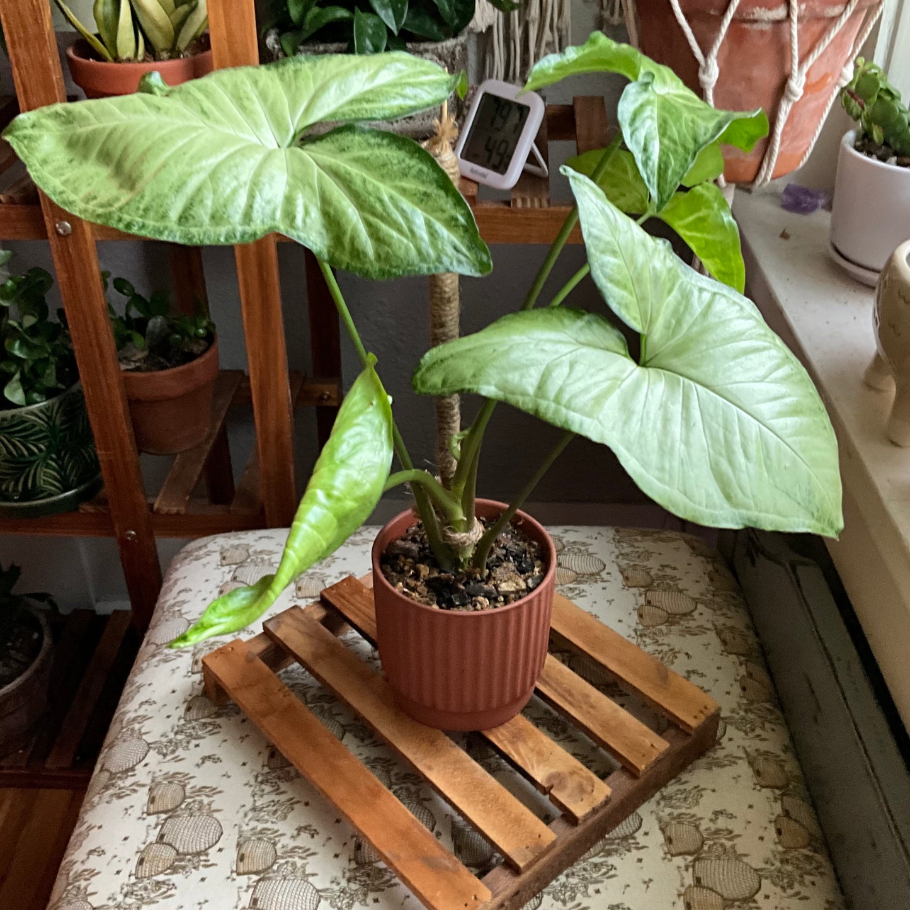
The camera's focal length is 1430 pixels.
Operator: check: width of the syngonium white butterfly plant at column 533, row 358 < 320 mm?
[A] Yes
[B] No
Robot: [B]
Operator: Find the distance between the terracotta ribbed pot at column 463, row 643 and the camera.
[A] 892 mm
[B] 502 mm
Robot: [A]
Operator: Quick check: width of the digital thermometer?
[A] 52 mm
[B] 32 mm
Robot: [A]
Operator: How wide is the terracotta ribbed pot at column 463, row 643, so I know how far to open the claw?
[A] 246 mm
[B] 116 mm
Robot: [B]
